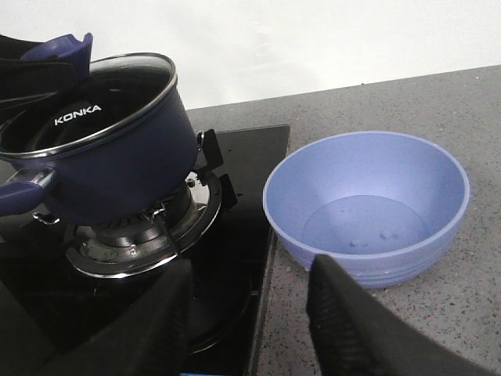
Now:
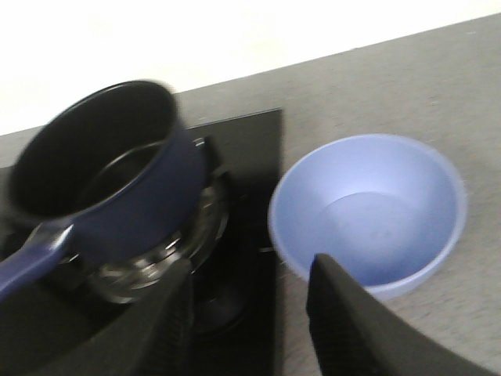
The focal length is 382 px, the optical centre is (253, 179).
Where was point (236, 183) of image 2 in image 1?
[233, 184]
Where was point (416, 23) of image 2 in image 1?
[425, 69]
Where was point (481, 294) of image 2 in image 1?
[488, 300]
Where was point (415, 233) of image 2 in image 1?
[417, 235]
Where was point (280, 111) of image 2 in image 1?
[287, 127]
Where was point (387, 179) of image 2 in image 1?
[391, 182]
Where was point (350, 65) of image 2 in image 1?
[359, 96]
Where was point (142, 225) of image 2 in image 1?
[129, 184]
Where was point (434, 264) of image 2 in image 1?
[438, 238]
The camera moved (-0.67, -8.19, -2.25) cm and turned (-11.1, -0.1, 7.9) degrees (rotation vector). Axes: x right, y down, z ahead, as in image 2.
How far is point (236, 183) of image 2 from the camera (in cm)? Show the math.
In image 1: (233, 184)
Lens distortion: small
Corrected for the turn = (233, 184) rotated by (11.1, 0.1, -7.9) degrees = (229, 112)
Disparity in y = 112 − 183 = -71 px
Pixels from centre = 112 − 179 = -67 px
Depth = (focal length × move down − pixels from centre × move ahead) / disparity = (382 × (-8.19) − (-67) × (-2.25)) / (-71) = (-3128.58 − 150.75) / (-71) = -3279.33 / (-71) = 46.2 cm
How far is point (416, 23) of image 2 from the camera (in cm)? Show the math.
In image 1: (425, 69)
Lens distortion: small
Corrected for the turn = (425, 69) rotated by (11.1, 0.1, -7.9) degrees = (417, -43)
Disparity in y = -43 − 23 = -66 px
Pixels from centre = -43 − 179 = -222 px
Depth = (focal length × move down − pixels from centre × move ahead) / disparity = (382 × (-8.19) − (-222) × (-2.25)) / (-66) = (-3128.58 − 499.5) / (-66) = -3628.08 / (-66) = 55.0 cm
